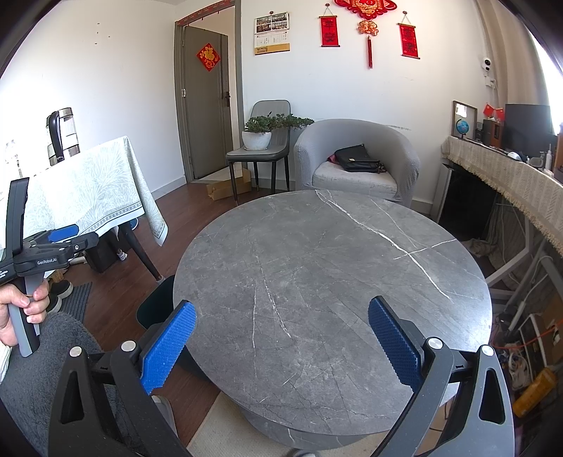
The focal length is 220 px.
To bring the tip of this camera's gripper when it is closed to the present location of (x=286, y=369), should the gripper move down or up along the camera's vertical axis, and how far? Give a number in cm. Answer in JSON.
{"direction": "down", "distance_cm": 7.9}

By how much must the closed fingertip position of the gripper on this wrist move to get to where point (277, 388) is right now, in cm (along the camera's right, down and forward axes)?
(-0.4, 8.9, 1.7)

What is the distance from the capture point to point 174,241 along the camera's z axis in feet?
4.24

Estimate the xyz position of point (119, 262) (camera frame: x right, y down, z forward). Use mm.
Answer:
(-1038, 161, 1103)

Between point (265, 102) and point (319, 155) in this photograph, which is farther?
point (265, 102)

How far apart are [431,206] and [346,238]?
1644 millimetres

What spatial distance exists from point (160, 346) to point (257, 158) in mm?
1435

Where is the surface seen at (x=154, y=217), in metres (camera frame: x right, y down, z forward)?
(-0.459, -0.070, 0.689)

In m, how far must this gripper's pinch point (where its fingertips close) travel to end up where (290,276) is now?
0.14

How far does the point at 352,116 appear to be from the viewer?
1407mm

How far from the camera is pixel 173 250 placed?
47.69 inches

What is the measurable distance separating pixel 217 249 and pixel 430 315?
305 millimetres

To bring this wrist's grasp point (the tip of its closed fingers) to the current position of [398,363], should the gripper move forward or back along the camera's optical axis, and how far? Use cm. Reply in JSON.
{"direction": "back", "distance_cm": 5.9}

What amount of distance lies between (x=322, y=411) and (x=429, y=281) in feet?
0.71

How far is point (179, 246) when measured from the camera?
123.9cm

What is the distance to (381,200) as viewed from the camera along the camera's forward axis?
1.520 feet

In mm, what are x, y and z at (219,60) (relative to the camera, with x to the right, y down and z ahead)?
(-800, -2306, 2040)

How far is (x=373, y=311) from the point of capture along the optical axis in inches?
3.96

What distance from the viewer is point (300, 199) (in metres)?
0.47

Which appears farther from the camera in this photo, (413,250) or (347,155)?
(347,155)

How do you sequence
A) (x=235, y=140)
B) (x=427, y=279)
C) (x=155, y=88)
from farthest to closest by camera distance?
(x=235, y=140) > (x=155, y=88) > (x=427, y=279)

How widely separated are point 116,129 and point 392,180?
7.317 feet

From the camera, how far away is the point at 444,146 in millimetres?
1196

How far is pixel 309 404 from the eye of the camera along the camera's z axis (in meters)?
0.13

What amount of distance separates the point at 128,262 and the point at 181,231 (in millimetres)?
439

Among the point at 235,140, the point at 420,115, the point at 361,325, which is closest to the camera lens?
the point at 361,325

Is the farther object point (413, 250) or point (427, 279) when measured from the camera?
point (413, 250)
